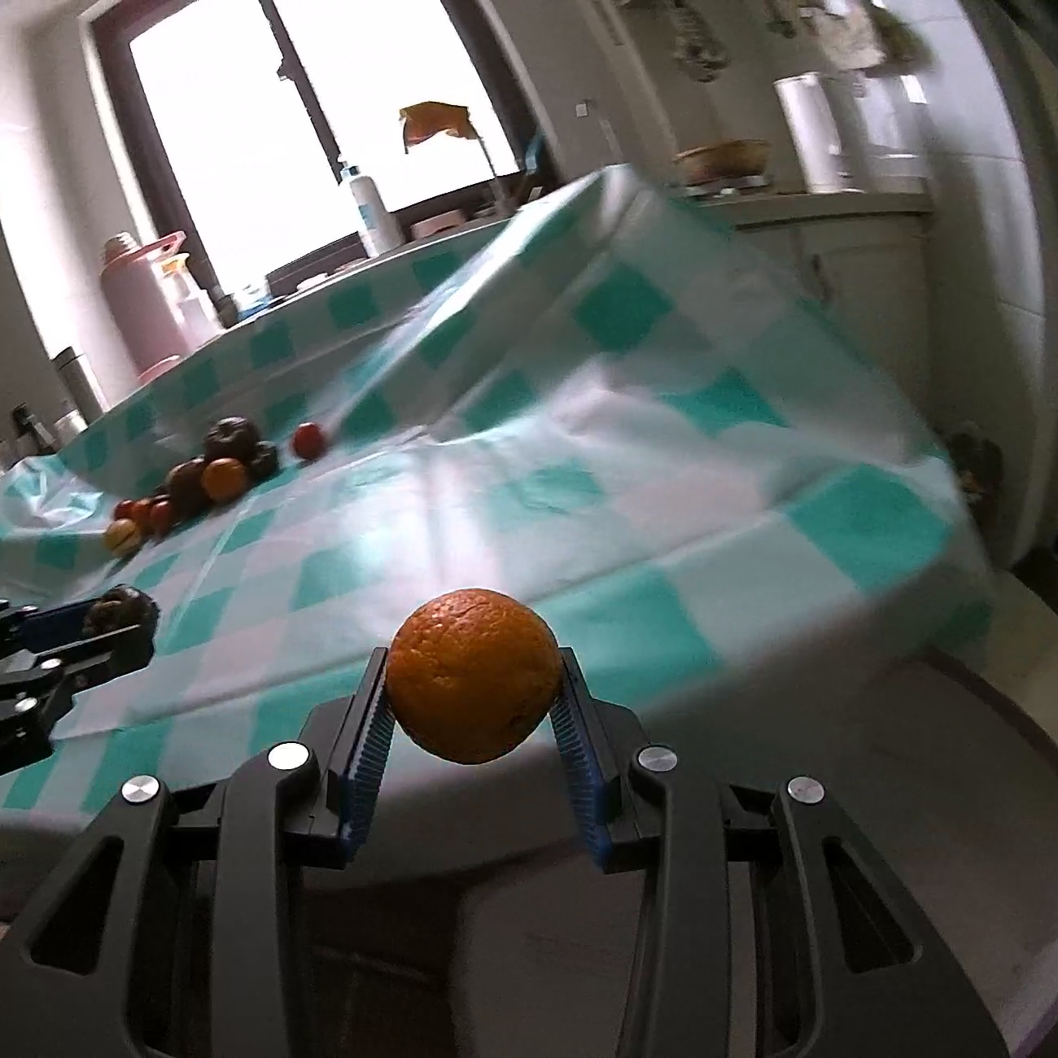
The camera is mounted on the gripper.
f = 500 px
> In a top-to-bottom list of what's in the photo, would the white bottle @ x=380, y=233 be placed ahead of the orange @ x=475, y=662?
Yes.
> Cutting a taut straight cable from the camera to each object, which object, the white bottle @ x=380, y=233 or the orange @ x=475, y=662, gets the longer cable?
The white bottle.
